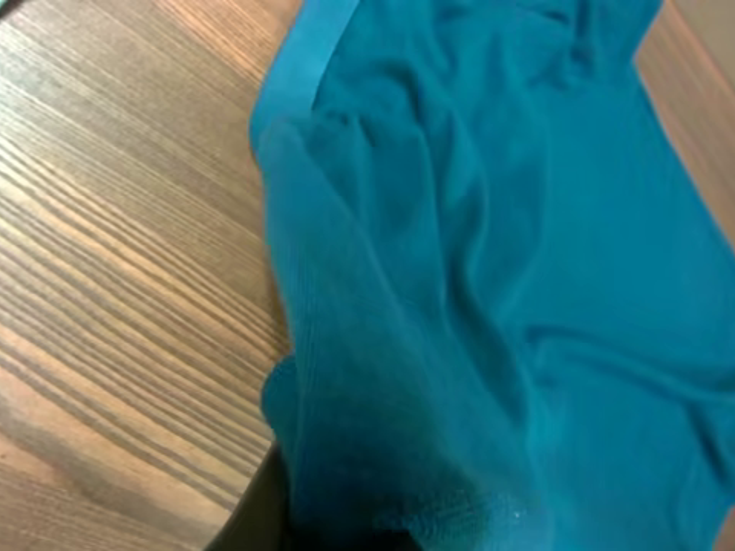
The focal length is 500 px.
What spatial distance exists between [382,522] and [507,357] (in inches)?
14.07

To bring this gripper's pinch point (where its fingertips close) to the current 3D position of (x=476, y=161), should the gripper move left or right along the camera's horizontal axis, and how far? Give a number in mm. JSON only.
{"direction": "right", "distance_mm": 92}

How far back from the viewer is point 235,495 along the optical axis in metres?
0.315

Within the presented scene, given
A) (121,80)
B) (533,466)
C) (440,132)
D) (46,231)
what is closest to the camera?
(46,231)

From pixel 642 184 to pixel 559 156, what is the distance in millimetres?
121

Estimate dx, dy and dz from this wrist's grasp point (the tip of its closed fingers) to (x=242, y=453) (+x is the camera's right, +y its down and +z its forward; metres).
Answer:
(-0.072, 0.083, 0.224)

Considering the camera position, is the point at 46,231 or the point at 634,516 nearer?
the point at 46,231

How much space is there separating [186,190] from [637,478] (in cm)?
49.5

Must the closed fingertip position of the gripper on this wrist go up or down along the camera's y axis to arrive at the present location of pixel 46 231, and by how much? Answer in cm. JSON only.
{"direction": "up", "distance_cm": 5.9}

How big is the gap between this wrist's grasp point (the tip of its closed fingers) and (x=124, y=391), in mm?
234

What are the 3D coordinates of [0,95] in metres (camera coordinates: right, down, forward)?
(-0.201, -0.099, 0.252)

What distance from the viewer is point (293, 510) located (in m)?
0.064

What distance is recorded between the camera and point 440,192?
0.371 m

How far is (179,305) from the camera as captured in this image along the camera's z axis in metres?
0.299

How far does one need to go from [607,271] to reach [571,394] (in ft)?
0.398

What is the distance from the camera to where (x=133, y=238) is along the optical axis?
28.6cm

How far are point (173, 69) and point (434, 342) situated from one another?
0.255 metres

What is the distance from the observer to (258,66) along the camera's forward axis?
32.6 cm

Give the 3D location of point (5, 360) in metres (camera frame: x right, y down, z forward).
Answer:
(-0.198, 0.047, 0.252)

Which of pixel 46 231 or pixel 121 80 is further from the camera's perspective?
pixel 121 80

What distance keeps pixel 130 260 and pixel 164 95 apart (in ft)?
0.342

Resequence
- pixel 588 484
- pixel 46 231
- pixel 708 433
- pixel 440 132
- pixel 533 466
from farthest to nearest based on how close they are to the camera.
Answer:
pixel 708 433 > pixel 588 484 > pixel 533 466 > pixel 440 132 > pixel 46 231

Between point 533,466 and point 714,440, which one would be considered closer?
point 533,466

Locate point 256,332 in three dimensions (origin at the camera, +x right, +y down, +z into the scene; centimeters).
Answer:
(-7.4, 3.8, 32.3)

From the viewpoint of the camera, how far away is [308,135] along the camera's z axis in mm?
325

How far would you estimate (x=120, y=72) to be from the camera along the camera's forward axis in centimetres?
28.3

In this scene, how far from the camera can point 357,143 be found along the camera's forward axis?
1.108 feet
